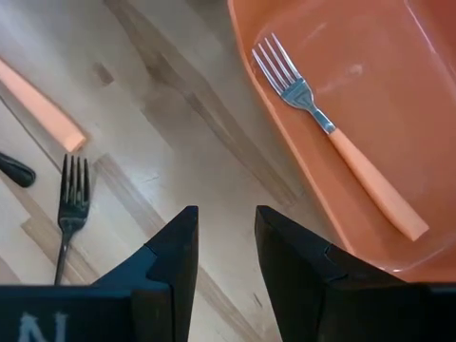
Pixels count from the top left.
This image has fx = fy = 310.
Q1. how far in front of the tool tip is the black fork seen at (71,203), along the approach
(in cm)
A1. 14.1 centimetres

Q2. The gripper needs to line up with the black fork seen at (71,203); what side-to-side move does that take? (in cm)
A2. Left: 12.4 centimetres

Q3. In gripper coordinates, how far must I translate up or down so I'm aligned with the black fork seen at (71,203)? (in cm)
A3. Down: 6.3 centimetres

